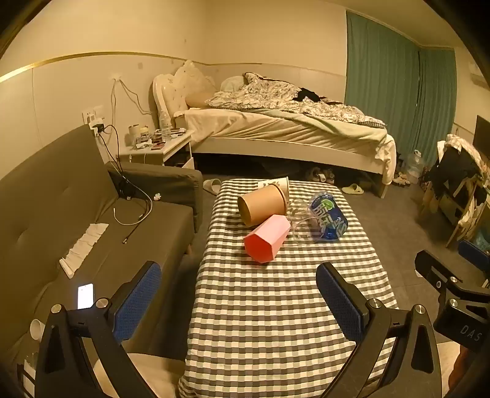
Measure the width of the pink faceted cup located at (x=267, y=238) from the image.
5.9 cm.
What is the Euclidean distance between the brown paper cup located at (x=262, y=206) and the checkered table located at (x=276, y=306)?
20.7 cm.
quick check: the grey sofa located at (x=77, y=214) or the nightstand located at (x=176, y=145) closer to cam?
The grey sofa.
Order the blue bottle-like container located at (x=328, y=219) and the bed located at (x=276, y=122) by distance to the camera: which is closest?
The blue bottle-like container.
